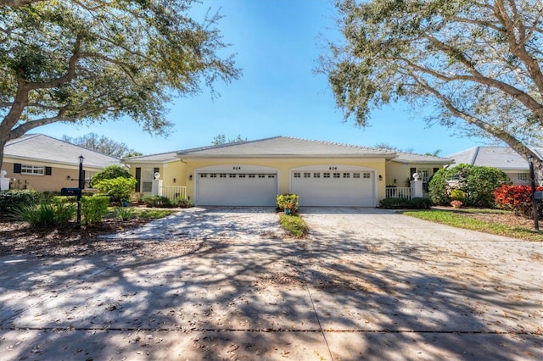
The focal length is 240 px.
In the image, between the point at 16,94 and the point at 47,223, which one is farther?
the point at 16,94

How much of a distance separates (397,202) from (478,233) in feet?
18.8

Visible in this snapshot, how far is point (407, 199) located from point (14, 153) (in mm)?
22292

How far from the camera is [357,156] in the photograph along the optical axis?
12961mm

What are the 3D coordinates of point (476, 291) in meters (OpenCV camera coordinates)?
(2.66, 1.44, 3.14)

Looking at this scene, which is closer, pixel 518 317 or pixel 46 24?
pixel 518 317

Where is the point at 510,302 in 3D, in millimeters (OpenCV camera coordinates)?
(2817, 1436, 2861)

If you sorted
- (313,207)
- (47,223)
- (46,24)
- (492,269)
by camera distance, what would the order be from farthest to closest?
1. (313,207)
2. (46,24)
3. (47,223)
4. (492,269)

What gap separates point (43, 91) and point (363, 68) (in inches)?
501

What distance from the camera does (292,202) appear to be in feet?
34.7

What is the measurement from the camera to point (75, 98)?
33.9 feet

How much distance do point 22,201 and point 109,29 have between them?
264 inches

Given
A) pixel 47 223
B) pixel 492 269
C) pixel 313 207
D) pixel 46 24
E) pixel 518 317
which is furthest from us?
pixel 313 207

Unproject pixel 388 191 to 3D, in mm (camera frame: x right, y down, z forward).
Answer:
(6842, 672, 14227)

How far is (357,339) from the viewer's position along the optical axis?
2.14m

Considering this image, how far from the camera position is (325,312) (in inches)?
102

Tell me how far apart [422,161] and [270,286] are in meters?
16.0

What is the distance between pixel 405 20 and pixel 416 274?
602 centimetres

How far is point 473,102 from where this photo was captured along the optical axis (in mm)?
9461

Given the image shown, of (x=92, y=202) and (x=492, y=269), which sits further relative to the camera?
(x=92, y=202)

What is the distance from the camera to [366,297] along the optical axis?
9.67 ft

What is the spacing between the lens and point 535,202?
7.59 m

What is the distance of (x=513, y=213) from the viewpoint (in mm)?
9867
